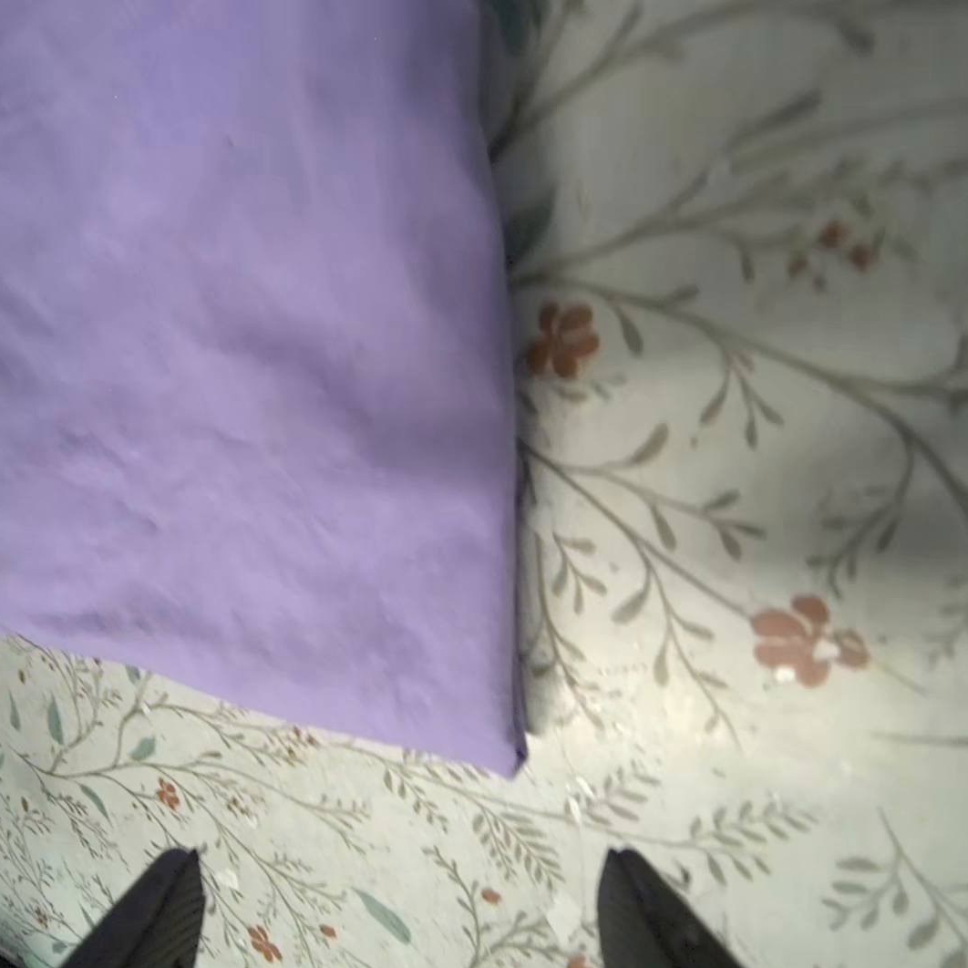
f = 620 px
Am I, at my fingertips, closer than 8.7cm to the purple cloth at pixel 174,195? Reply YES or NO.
NO.
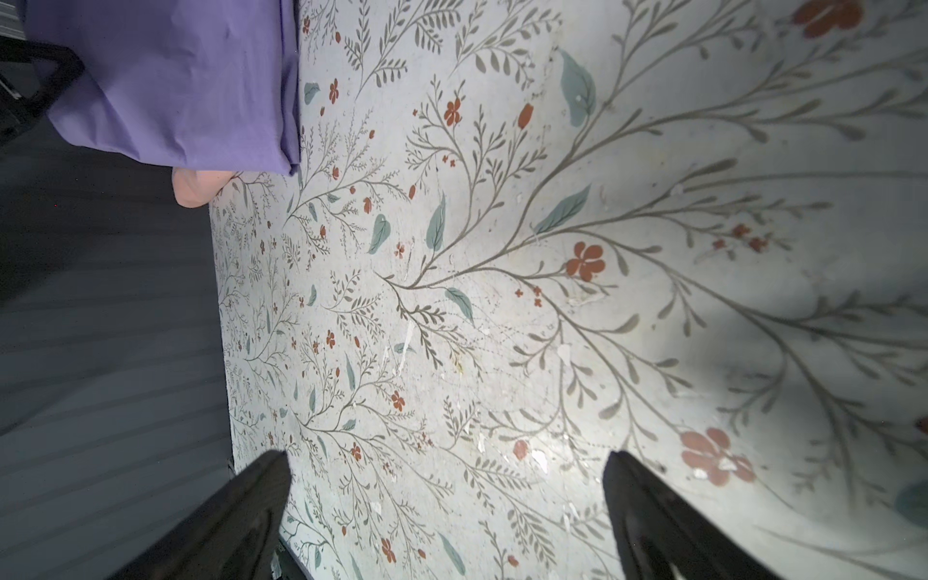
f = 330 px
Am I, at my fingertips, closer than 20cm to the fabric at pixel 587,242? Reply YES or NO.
YES.
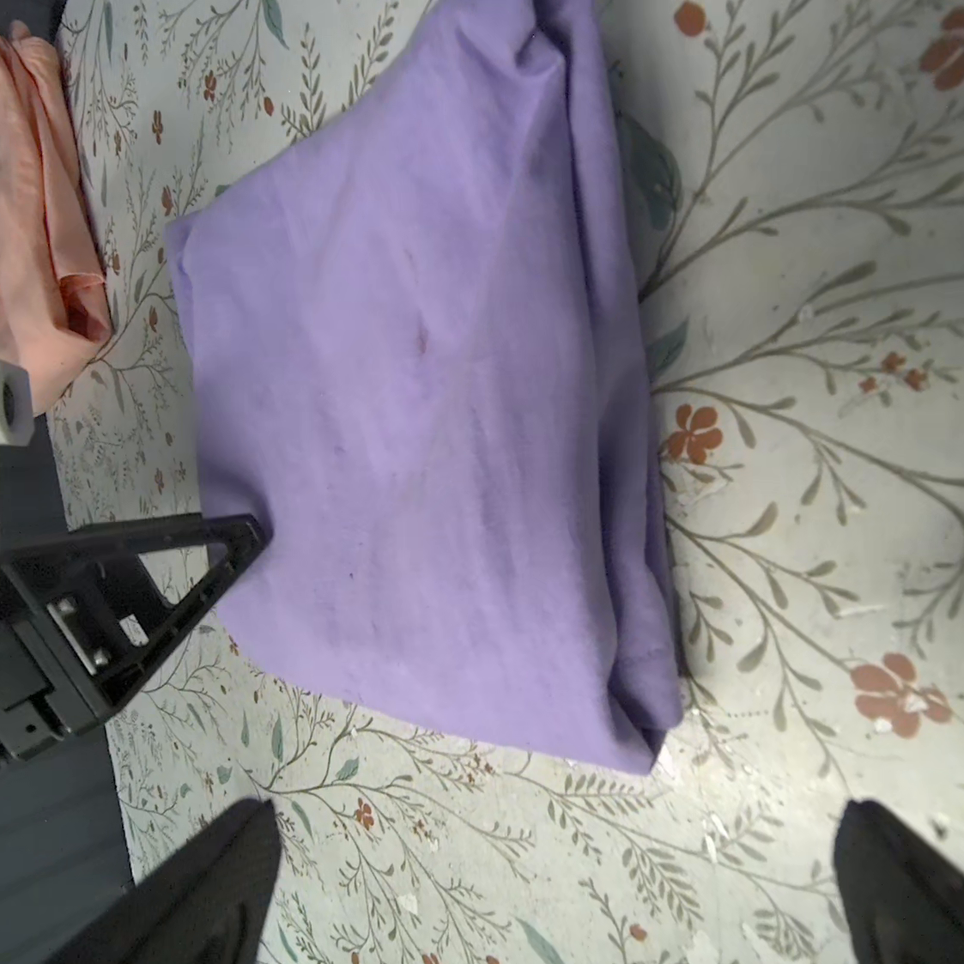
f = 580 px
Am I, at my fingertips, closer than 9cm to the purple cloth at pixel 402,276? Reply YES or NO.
NO.
